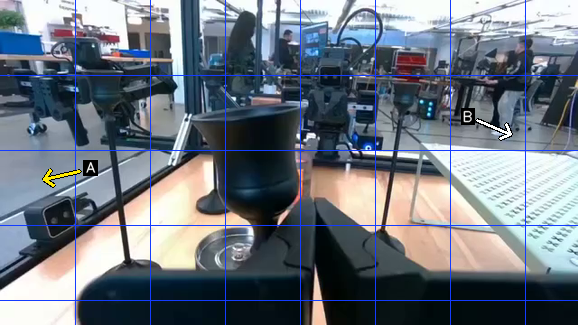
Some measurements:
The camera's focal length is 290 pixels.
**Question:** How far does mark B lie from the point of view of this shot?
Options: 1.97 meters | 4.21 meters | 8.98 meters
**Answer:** 4.21 meters

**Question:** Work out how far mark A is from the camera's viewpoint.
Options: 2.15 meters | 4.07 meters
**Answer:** 2.15 meters

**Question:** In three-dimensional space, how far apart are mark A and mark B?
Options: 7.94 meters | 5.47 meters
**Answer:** 5.47 meters

